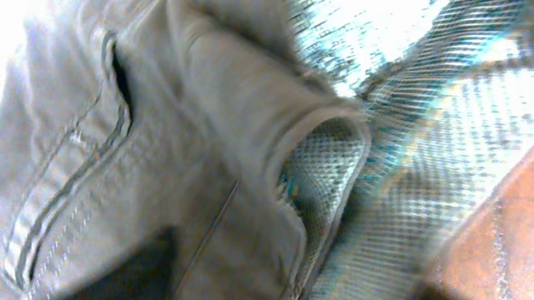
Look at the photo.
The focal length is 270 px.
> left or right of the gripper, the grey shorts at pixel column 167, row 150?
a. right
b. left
b. left
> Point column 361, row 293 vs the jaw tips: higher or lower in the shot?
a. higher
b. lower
b. lower
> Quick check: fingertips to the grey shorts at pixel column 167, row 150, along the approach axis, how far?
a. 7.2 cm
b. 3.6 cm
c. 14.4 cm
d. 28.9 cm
b. 3.6 cm
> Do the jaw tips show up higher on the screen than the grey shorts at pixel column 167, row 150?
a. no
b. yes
a. no
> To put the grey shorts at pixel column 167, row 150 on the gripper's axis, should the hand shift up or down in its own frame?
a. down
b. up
b. up
